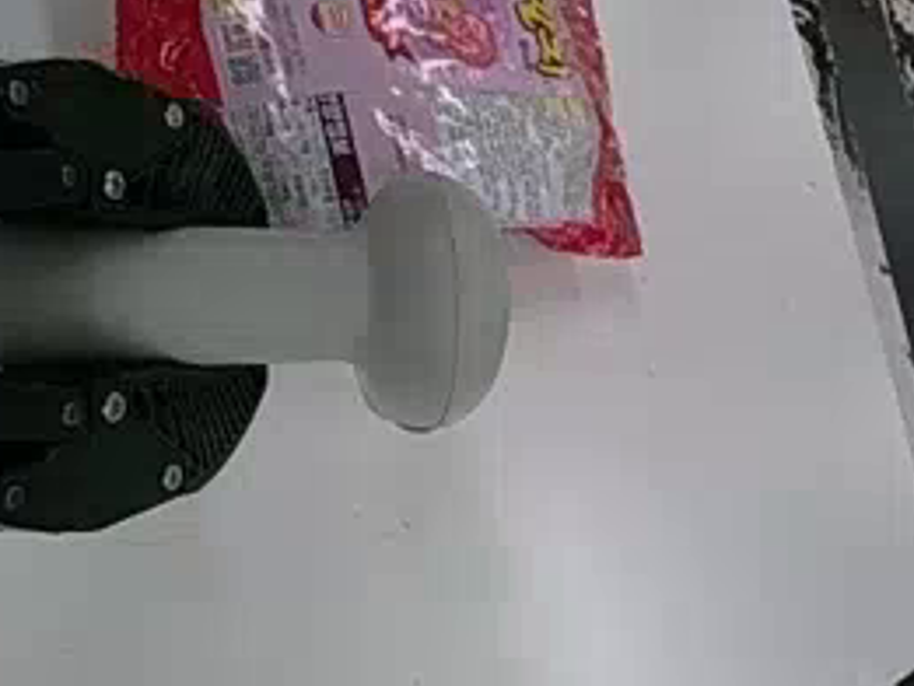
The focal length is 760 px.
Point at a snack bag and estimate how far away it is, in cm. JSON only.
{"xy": [383, 40], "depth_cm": 28.8}
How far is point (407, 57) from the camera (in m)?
0.292
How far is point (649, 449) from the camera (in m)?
0.399
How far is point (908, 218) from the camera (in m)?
2.036
